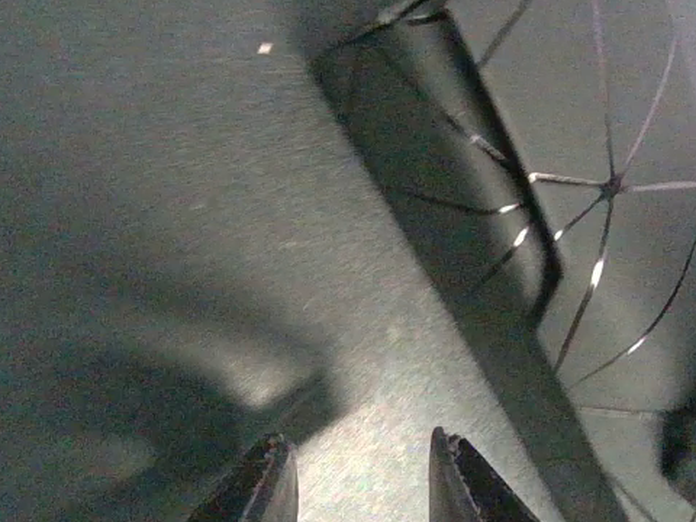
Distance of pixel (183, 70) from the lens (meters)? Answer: 0.09 meters from the camera.
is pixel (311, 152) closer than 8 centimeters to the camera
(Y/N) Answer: N
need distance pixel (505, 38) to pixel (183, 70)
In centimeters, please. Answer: They're about 5 centimeters apart.
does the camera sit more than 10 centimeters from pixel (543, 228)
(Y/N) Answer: N
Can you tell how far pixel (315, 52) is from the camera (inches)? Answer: Somewhere near 4 inches.
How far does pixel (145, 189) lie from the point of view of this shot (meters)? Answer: The camera is 0.09 meters from pixel (145, 189).
